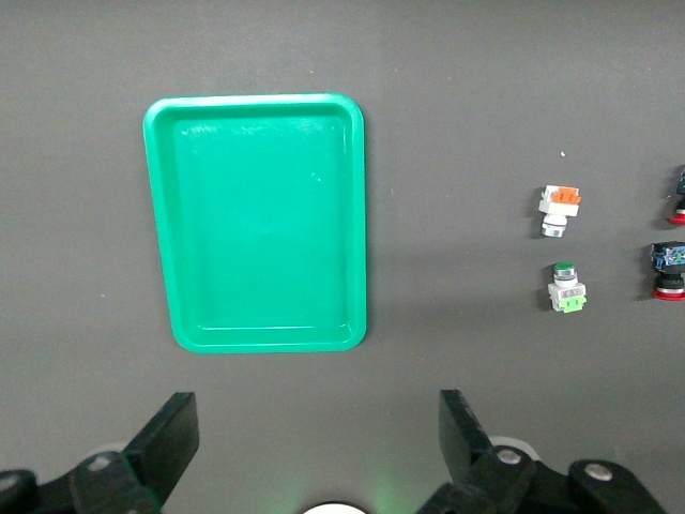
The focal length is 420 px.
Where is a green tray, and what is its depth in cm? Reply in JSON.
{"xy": [258, 176], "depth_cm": 53.2}
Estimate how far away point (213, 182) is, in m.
0.53
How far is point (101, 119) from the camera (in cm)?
51.3
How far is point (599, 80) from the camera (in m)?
0.50
